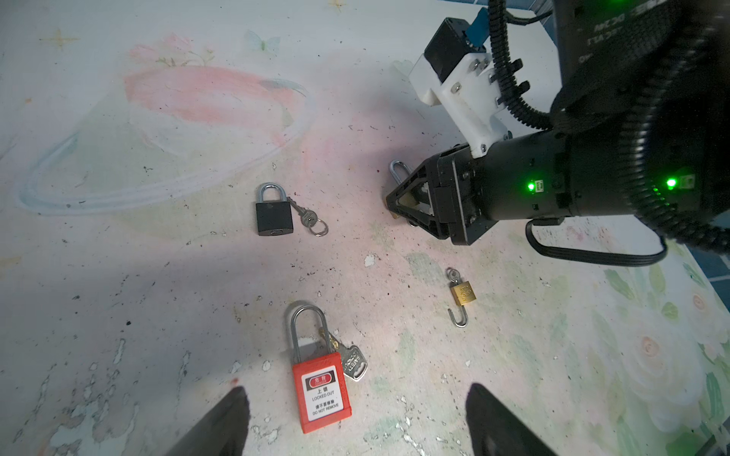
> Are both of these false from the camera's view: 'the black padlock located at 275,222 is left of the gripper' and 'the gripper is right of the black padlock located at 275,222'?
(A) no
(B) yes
A
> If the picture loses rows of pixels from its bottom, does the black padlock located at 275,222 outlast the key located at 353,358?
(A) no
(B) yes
B
